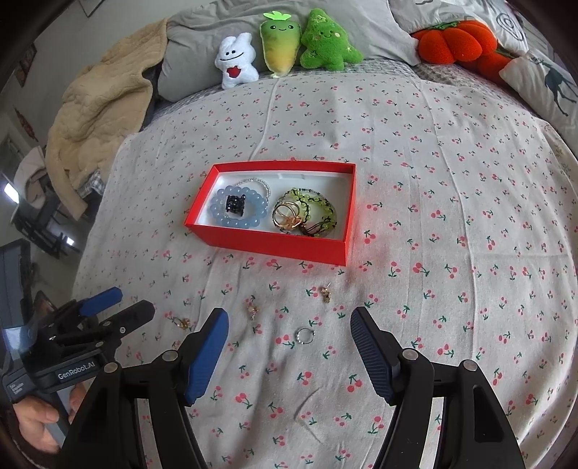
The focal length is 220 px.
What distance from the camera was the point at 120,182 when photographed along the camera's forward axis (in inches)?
19.56

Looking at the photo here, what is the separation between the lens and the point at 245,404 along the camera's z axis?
0.578 feet

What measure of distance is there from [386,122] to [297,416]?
0.409 meters

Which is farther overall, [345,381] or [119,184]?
[119,184]

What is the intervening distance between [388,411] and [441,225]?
200 mm

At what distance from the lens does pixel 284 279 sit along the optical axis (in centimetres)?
23.0

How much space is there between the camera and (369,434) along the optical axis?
0.132 meters

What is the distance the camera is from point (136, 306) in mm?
144

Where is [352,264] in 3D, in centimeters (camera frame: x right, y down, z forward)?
(6.3, 1.2, 22.2)

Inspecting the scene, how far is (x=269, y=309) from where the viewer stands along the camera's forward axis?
0.720 feet

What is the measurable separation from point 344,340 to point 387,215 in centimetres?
14.3

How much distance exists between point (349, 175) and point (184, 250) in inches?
8.90

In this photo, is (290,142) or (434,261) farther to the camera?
(290,142)

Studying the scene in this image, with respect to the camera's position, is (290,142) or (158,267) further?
(290,142)

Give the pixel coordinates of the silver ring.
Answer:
(304, 336)

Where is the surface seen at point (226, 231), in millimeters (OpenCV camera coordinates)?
(-64, -22, 217)

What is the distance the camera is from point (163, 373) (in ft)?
0.202

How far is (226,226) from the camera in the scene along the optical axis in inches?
9.17
